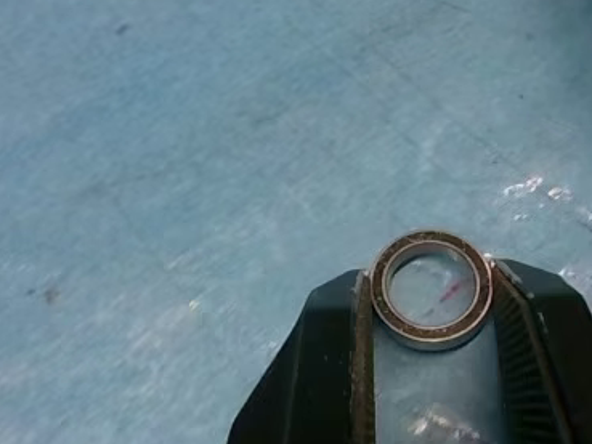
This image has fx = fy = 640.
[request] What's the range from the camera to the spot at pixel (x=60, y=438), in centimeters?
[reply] The camera is 10.3 centimeters from the spot at pixel (x=60, y=438).
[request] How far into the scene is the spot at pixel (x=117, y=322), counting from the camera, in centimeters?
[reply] Around 11.2 centimeters.
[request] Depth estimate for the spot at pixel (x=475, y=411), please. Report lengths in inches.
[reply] 3.8 inches, roughly.
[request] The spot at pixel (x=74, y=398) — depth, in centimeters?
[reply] Close to 10.7 centimeters.
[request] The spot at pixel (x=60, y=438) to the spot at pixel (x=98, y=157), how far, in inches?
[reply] 2.2 inches
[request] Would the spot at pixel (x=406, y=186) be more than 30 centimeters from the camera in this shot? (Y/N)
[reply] N
